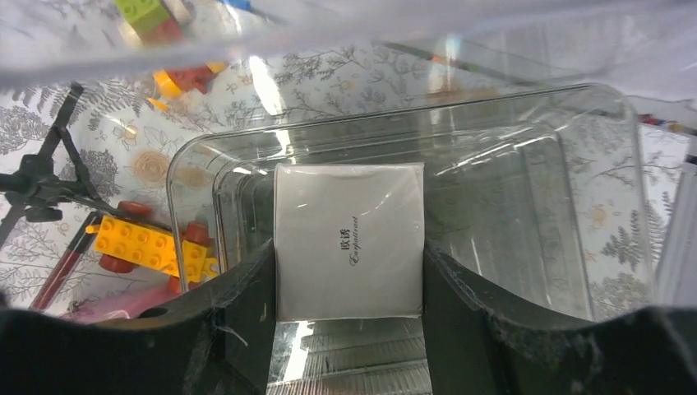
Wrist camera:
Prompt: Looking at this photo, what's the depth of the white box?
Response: 13.0 cm

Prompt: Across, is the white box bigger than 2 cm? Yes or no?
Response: Yes

